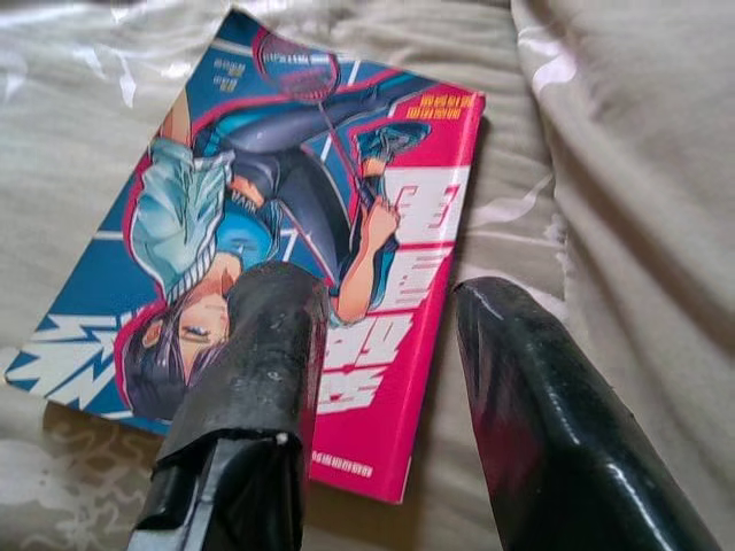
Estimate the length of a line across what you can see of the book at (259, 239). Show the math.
Real span ≈ 14.8 cm
Edge pixels: (118, 198), (445, 295)
Span in pixels = √((445 − 118)² + (295 − 198)²) = 341 px
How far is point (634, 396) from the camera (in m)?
0.155
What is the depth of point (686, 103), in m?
0.165
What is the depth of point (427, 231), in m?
0.218
